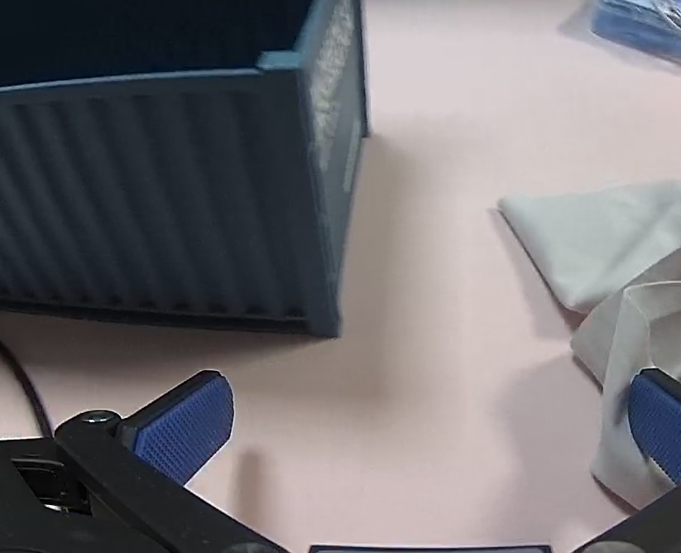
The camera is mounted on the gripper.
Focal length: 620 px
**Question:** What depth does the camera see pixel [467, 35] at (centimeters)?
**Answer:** 30.9 cm

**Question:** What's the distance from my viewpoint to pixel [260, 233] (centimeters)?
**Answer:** 16.0 cm

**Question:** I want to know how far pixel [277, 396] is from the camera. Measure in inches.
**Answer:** 7.0 in

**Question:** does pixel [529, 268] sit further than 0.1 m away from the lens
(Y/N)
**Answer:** Y

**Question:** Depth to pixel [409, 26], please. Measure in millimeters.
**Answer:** 320 mm

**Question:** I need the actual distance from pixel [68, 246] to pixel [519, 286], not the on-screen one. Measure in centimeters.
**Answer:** 14.3 cm

